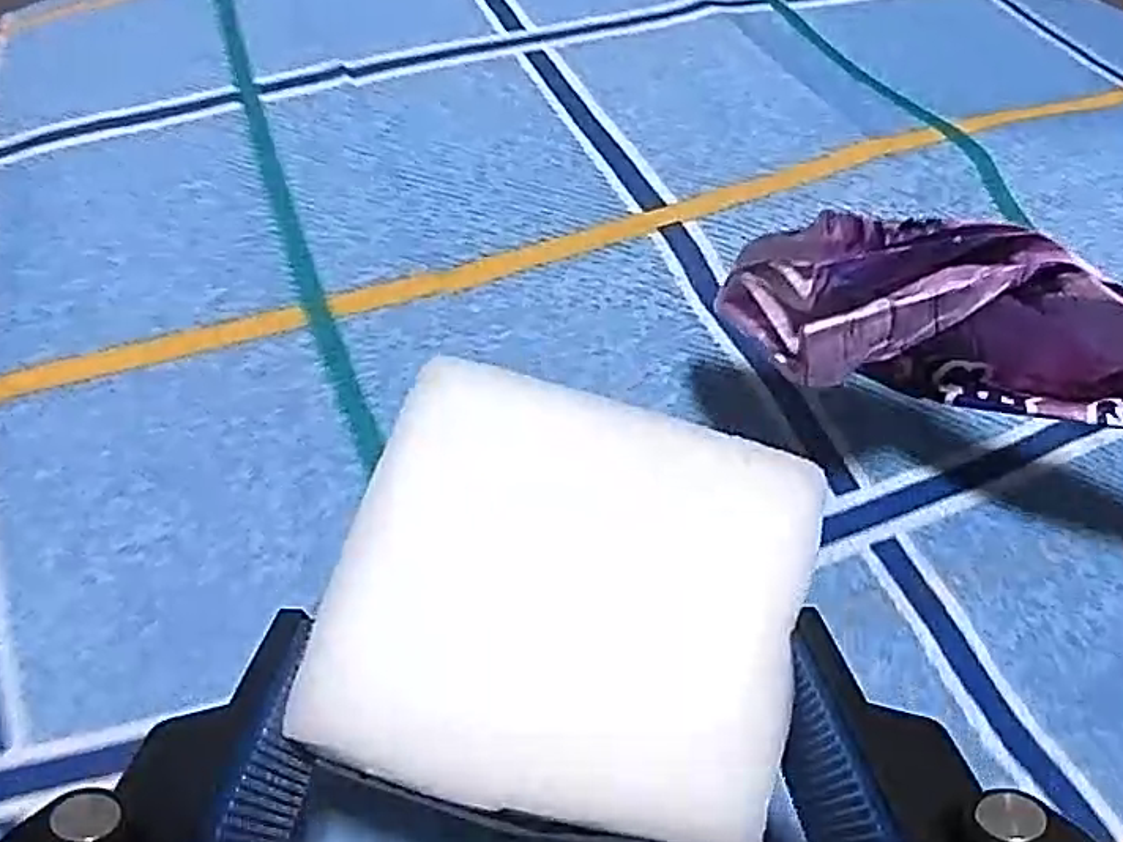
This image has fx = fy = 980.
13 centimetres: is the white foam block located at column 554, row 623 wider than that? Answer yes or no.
no
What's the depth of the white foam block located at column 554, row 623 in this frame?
It's roughly 10.7 centimetres from the lens.
